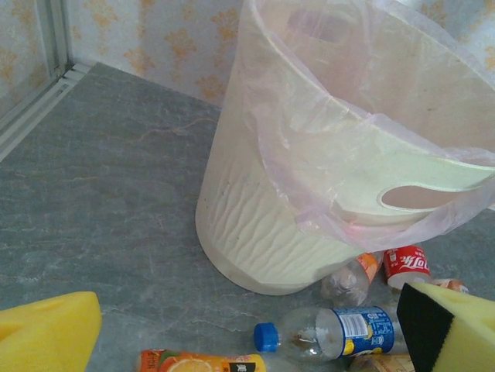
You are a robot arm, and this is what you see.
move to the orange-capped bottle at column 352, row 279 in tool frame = right by 14 centimetres, down by 22 centimetres and forward by 25 centimetres
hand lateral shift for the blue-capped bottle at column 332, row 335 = right by 10 centimetres
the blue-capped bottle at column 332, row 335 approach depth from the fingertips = 18 centimetres
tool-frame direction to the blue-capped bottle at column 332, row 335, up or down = down
